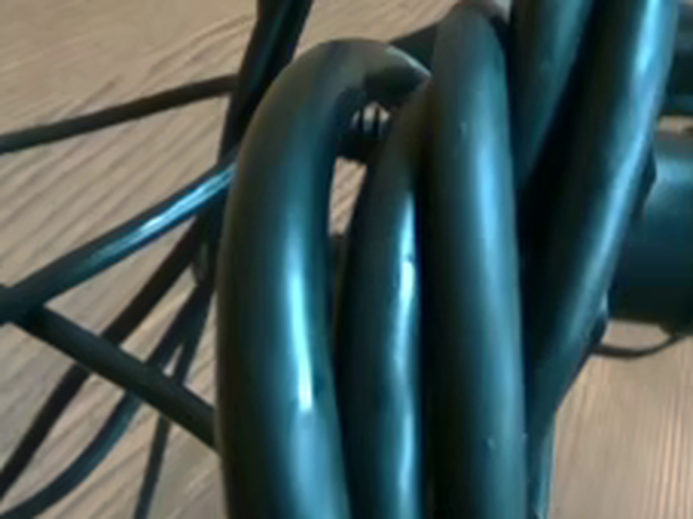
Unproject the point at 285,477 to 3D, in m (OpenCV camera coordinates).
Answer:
(-0.004, 0.014, 0.066)

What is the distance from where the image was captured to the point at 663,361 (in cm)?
80.3

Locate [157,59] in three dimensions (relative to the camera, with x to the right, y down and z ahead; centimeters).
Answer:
(-11.8, -12.7, 63.0)

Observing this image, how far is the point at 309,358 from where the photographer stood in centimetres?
6.8

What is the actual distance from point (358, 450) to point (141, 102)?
1.626 ft

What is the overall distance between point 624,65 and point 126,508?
0.395 metres

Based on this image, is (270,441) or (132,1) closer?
(270,441)

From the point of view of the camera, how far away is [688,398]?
2.594 ft

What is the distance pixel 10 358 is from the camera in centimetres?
44.6

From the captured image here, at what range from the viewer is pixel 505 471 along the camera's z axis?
0.072 m

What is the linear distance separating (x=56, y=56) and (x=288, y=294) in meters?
0.543

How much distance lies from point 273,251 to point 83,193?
47.6cm

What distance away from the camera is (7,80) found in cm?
53.9

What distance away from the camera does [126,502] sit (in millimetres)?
441

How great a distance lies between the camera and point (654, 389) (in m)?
0.766

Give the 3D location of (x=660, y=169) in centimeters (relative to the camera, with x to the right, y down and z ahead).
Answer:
(8.4, -2.4, 25.7)

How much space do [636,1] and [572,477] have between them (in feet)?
1.943

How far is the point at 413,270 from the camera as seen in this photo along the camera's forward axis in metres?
0.075
